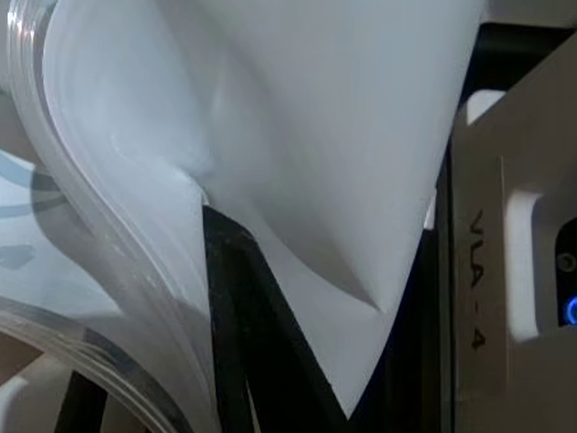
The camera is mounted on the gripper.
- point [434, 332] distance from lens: 41.5 centimetres.
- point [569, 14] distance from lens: 43.5 centimetres.
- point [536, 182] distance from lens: 34.9 centimetres.
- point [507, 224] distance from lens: 36.6 centimetres.
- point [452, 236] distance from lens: 41.2 centimetres.
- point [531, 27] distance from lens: 42.9 centimetres.
